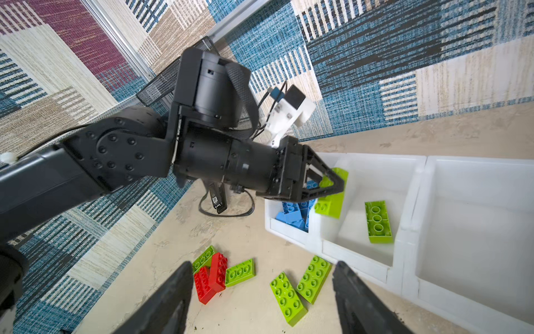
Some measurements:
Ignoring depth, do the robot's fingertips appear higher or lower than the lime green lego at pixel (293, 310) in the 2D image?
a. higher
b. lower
a
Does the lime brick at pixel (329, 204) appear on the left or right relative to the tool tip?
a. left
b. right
b
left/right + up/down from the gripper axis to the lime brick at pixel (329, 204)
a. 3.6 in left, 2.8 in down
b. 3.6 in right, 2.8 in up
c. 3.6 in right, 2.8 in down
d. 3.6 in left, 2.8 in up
c
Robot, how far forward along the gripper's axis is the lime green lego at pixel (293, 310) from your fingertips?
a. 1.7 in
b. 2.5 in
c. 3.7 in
c
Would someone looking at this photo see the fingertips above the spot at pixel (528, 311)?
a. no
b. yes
b
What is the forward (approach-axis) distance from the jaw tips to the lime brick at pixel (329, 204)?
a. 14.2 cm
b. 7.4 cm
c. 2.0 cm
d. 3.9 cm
a
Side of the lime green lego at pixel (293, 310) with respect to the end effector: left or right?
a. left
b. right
b
